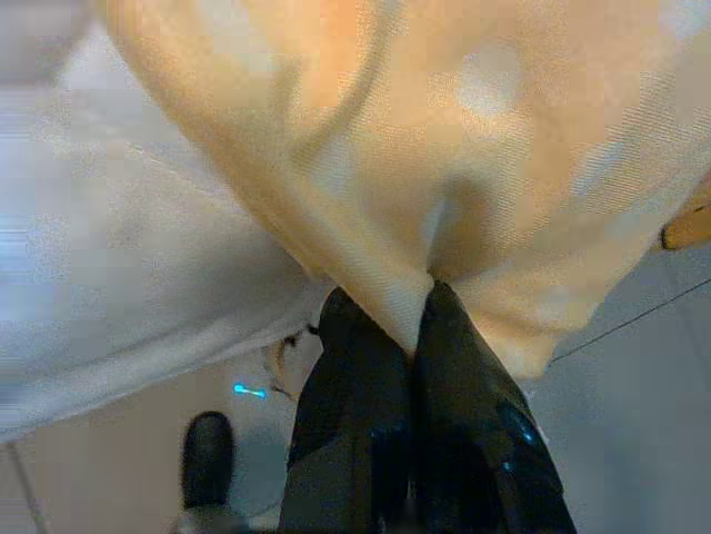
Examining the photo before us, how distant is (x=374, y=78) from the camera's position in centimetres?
6.5

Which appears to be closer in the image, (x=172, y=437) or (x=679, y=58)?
(x=679, y=58)

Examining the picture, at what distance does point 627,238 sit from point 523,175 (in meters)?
0.044

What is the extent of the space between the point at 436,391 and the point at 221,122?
0.046 meters

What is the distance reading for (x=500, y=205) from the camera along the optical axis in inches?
2.98

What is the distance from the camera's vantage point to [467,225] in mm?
78

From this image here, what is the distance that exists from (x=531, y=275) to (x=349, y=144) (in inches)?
2.18

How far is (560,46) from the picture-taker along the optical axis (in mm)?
71

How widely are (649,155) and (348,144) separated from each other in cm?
5.6

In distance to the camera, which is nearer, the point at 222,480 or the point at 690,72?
the point at 690,72

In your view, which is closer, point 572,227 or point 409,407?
point 409,407

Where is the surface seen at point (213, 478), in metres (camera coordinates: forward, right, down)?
(0.585, -0.190, 0.280)

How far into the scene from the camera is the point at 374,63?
0.064 m

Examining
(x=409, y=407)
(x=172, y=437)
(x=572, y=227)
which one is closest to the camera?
(x=409, y=407)

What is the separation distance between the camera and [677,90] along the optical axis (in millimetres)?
76

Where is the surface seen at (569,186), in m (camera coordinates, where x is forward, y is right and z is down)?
(0.077, 0.036, -0.014)

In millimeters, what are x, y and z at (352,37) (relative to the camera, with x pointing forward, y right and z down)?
(63, -1, -32)

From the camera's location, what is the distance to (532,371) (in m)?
0.126

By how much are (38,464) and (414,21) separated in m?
0.671

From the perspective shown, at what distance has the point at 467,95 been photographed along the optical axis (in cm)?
7.0

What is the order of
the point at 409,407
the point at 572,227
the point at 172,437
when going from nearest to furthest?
1. the point at 409,407
2. the point at 572,227
3. the point at 172,437

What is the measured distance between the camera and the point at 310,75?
2.43 inches

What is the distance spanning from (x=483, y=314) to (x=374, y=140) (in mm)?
57
